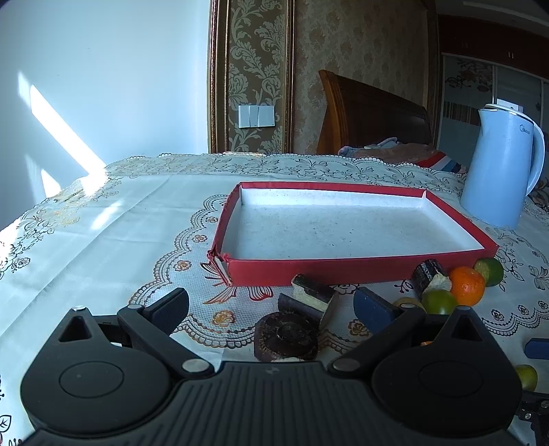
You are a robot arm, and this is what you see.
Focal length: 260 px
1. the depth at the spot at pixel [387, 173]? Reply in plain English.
Measured from the camera, the spot at pixel [387, 173] is 0.601 m away.
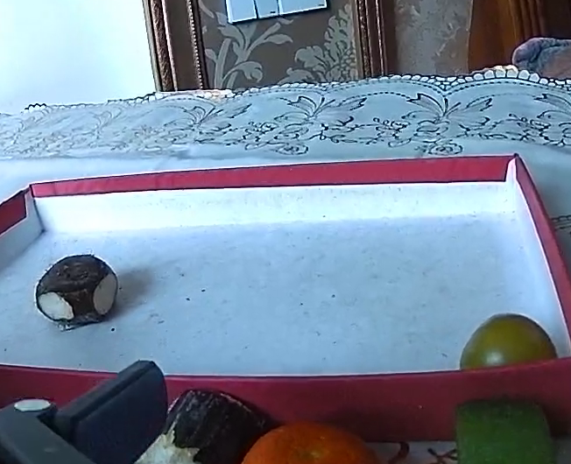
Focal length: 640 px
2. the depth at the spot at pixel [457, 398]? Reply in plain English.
Measured from the camera, the spot at pixel [457, 398] is 0.198 m away.
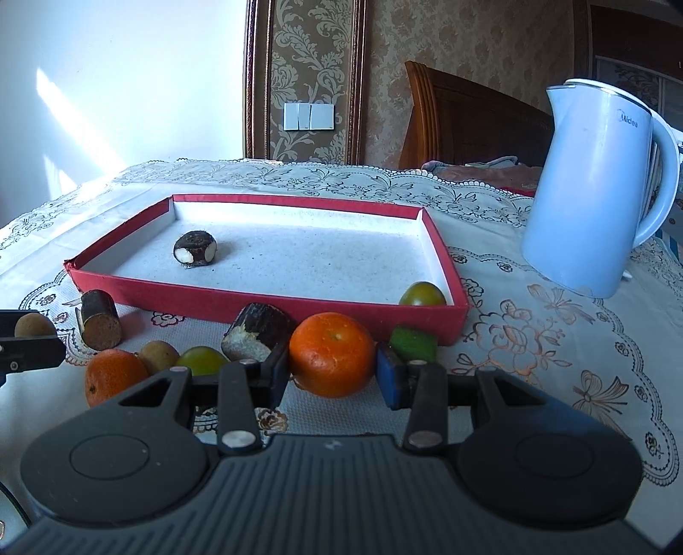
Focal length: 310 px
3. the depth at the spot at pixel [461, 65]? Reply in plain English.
Measured from the camera, the spot at pixel [461, 65] is 1.184 m away.
